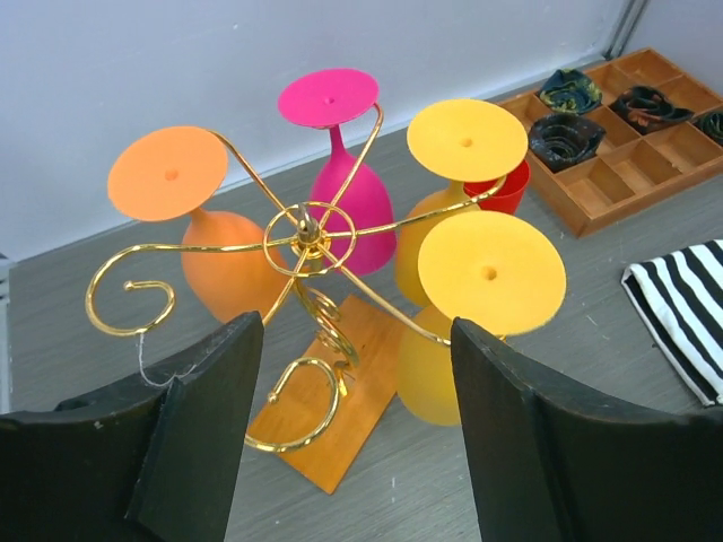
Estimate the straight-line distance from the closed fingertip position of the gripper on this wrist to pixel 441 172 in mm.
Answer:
148

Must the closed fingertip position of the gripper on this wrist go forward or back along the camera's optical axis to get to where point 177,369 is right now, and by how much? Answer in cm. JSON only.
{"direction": "back", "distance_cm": 5.6}

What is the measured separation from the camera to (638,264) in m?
0.581

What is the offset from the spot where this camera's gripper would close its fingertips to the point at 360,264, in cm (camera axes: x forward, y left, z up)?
(27.0, -0.1, 2.5)

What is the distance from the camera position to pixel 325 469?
0.480 metres

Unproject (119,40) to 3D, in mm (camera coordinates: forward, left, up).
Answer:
(516, 287, 276)

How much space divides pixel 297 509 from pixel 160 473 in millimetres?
461

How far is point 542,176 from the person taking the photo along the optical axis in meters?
0.657

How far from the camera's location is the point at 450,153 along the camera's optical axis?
0.276 metres

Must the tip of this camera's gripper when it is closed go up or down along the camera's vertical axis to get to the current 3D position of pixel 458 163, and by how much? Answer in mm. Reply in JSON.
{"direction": "up", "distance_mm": 84}

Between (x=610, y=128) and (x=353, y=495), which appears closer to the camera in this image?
(x=353, y=495)

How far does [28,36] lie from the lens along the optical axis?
479mm

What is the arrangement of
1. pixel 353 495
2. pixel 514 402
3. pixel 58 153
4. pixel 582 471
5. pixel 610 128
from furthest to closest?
pixel 610 128 → pixel 58 153 → pixel 353 495 → pixel 514 402 → pixel 582 471

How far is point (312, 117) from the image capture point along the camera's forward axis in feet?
1.018

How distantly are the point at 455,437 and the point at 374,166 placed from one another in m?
0.437

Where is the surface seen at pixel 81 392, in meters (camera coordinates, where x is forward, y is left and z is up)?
(0.557, 0.356, -0.152)

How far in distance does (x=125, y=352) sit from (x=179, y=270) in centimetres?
13.5

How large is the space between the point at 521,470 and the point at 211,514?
0.071 meters

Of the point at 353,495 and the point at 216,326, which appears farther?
the point at 216,326

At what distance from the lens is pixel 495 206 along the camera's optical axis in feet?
1.614

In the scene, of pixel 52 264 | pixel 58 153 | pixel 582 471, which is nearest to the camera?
pixel 582 471

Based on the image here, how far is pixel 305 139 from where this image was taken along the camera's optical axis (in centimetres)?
74.1

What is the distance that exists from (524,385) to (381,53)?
690mm

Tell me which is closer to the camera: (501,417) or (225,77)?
(501,417)

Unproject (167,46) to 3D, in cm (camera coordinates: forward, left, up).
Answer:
(54.3, 24.1, 28.1)

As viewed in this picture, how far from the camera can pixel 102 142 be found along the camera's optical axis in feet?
1.974

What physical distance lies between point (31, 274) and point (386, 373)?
0.554 m
